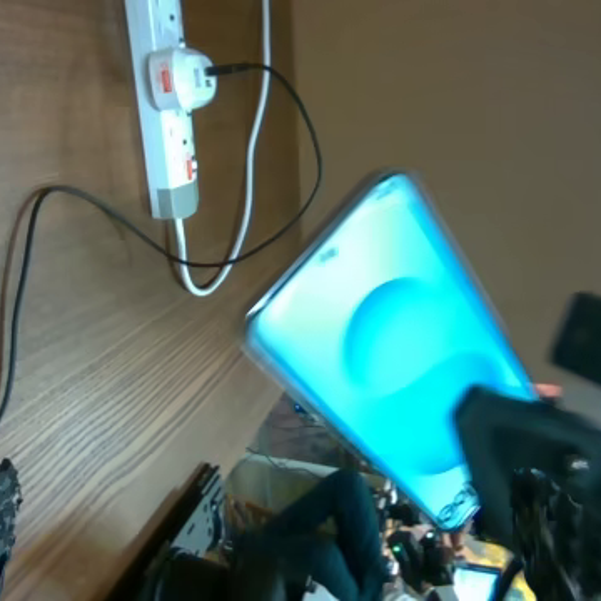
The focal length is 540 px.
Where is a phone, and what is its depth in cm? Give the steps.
Position in the image: (374, 333)
Edges: (341, 435), (476, 283)
Size in the image = sqrt((476 - 341)^2 + (435 - 283)^2) = 203 px
Actual size ≈ 7.2 cm
Distance = focal length * actual size / size in the image = 540 * 7.2 / 203 = 19.2 cm
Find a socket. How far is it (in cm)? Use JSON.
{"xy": [144, 25], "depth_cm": 45.9}
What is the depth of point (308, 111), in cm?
85.9
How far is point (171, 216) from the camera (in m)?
0.517
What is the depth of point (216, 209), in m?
0.637
